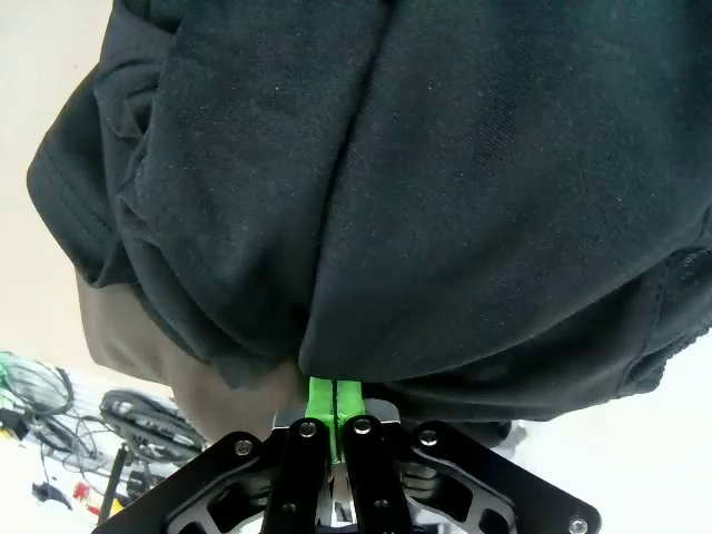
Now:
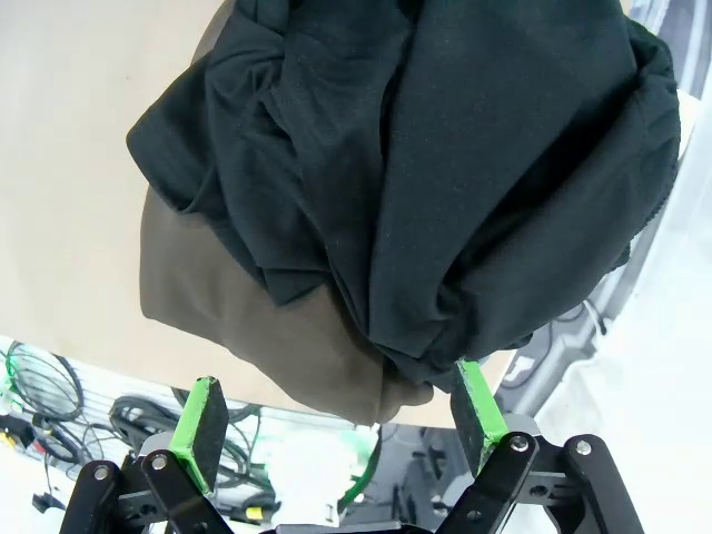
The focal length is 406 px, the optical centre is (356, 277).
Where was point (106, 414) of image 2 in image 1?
[96, 407]
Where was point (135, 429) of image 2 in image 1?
[125, 423]
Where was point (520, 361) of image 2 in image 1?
hidden
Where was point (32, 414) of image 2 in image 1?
[24, 409]
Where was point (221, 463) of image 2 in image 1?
hidden
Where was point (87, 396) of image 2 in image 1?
[76, 390]
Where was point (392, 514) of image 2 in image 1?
hidden
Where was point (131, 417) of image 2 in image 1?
[122, 411]
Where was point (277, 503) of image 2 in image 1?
hidden
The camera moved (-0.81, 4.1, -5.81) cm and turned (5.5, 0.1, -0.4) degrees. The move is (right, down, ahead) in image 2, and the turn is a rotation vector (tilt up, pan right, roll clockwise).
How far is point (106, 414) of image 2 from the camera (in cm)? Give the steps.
In image 1: (96, 407)
Lens distortion: too large to triangulate
Estimated depth ≈ 75.5 cm
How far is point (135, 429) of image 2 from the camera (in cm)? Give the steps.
In image 1: (125, 423)
Lens distortion: too large to triangulate
Estimated depth ≈ 69.6 cm
